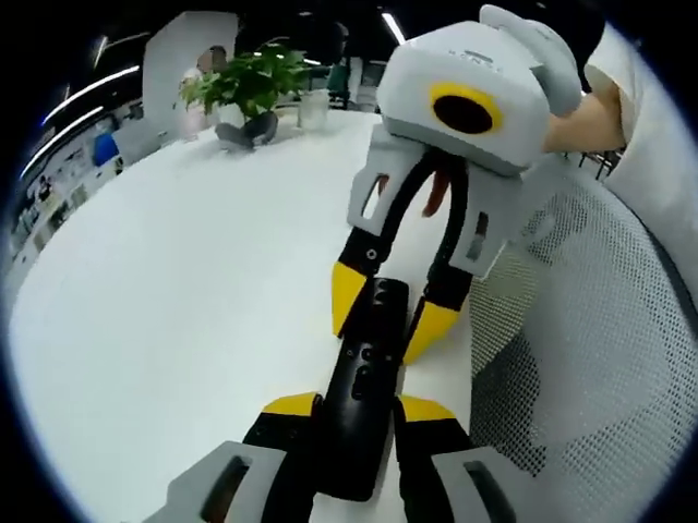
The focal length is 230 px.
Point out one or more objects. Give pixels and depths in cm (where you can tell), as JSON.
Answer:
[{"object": "long black remote control", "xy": [360, 382], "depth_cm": 12.7}, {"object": "potted plant", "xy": [253, 82]}, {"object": "white table", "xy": [164, 305], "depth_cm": 15.3}]

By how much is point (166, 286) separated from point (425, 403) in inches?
9.43

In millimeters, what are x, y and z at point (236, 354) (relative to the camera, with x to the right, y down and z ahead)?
(-89, 52, 140)

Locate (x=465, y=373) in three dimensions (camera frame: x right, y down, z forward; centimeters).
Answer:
(7.7, 6.8, 15.0)

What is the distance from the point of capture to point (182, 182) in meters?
0.327

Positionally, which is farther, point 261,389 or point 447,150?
point 261,389

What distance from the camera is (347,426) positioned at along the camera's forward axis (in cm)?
10.2

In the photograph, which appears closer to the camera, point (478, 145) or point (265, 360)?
point (478, 145)

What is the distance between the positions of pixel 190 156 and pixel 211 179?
0.301 meters

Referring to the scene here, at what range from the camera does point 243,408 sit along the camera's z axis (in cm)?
11.7

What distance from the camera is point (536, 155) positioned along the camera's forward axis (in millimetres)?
67

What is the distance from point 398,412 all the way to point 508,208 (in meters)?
0.120

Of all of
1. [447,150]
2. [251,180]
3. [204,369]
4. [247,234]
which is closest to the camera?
[447,150]

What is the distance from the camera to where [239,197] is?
0.931ft

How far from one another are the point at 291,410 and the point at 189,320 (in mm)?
132

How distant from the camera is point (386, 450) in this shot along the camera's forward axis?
11.0 centimetres

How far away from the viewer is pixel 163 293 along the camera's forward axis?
6.32 inches

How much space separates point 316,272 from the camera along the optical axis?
0.663 feet
